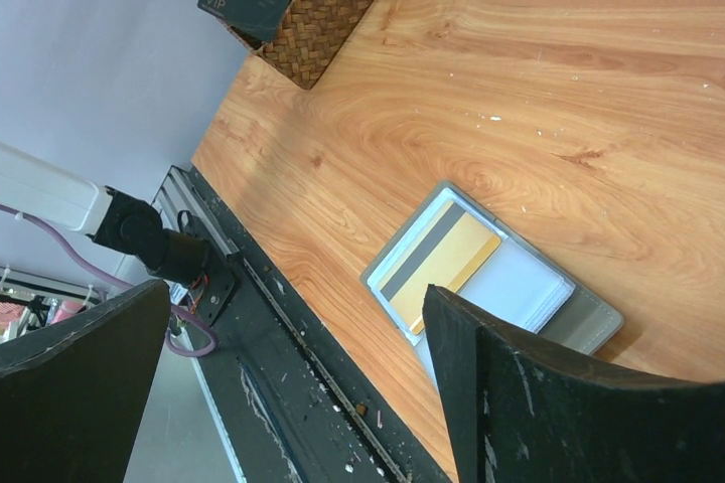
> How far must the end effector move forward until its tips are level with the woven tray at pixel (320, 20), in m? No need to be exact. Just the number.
0.41
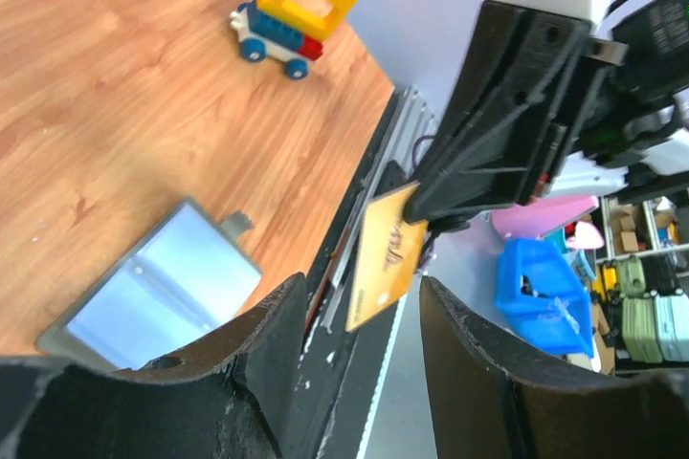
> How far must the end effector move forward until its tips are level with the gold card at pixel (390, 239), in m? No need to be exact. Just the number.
0.05
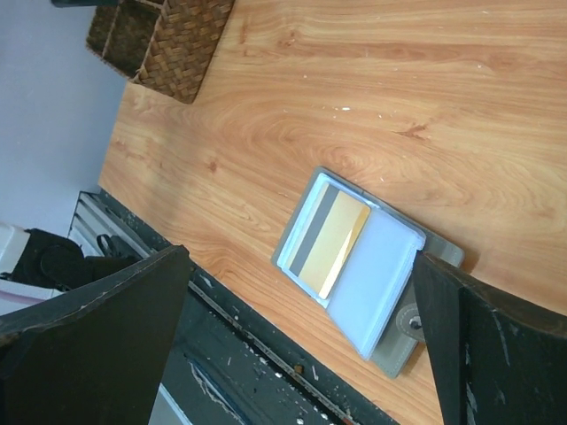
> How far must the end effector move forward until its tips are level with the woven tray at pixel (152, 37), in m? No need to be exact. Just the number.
0.36
